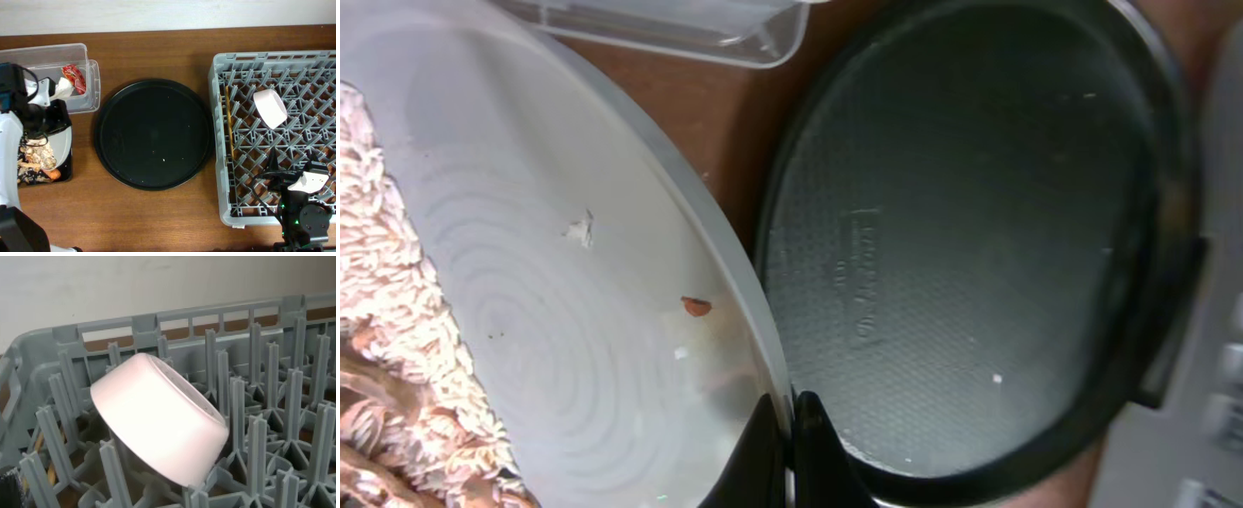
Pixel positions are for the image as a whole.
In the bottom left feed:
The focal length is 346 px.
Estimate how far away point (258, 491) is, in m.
0.28
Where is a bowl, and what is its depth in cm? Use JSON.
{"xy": [162, 419], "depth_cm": 24.0}
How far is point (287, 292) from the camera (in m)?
0.66
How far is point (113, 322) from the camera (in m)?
0.43
